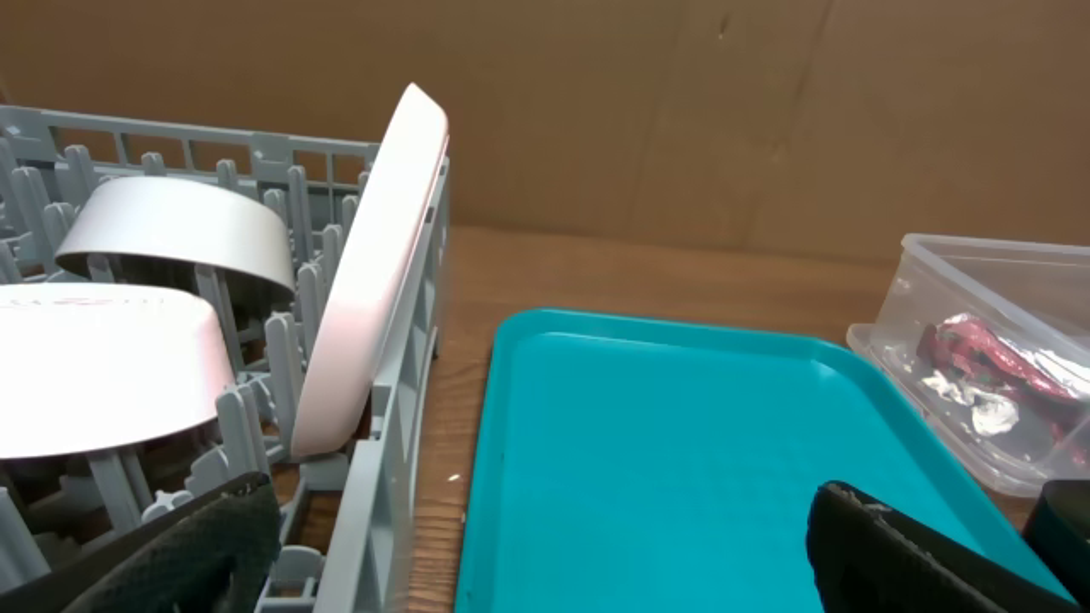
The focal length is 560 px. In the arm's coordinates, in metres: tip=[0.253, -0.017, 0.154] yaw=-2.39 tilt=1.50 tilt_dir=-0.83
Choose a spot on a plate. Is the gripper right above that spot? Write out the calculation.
Plate: pixel (368, 271)
Going straight down, the gripper lands: below the picture
Gap right in the picture ~ -0.060 m
Gap up in the picture ~ 0.108 m
Picture right, in the arm's axes = (cos(yaw), sin(yaw)) = (cos(-2.39), sin(-2.39)) = (-0.731, -0.683)
Picture up, in the arm's axes = (-sin(yaw), cos(yaw)) = (0.683, -0.731)
Move = gap right * picture right + gap up * picture up = -0.060 * (-0.731, -0.683) + 0.108 * (0.683, -0.731) = (0.118, -0.038) m
Target = tip + move = (0.253, -0.017) + (0.118, -0.038) = (0.371, -0.055) m
Length of the move = sqrt(0.118**2 + (-0.038)**2) = 0.124 m
Lined up (within 0.02 m)? 0.124 >= 0.02, so no
